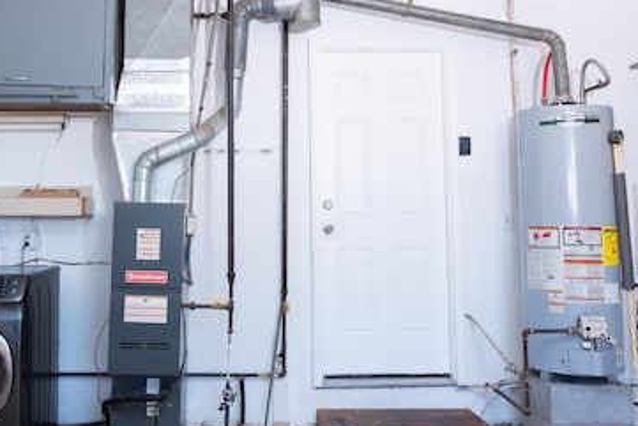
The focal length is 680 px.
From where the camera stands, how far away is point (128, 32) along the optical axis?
3359 mm

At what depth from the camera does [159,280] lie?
10.5 ft

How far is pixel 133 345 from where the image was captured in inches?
125

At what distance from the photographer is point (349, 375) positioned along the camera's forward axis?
4.01m

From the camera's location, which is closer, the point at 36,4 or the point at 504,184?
the point at 36,4

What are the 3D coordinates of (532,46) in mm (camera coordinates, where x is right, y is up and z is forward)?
(1259, 991, 4135)

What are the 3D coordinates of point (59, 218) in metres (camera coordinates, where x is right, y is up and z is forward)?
(-1.44, -0.03, 3.69)

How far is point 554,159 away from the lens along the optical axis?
3616 mm

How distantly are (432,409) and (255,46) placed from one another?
2258mm

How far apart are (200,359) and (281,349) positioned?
0.45m

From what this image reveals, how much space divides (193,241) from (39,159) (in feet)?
3.20

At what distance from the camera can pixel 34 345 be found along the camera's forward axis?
3065 mm

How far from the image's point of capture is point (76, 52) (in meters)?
3.21

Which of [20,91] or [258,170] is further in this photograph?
[258,170]

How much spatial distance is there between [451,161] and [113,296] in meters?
2.05

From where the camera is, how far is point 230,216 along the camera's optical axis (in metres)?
3.66

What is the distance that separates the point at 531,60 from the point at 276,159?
1.63 meters

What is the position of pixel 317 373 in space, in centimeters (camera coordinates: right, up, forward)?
(-2, -89, 392)

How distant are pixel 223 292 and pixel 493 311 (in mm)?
1536

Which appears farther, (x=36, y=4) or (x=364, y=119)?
(x=364, y=119)

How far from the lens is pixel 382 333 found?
4025 mm
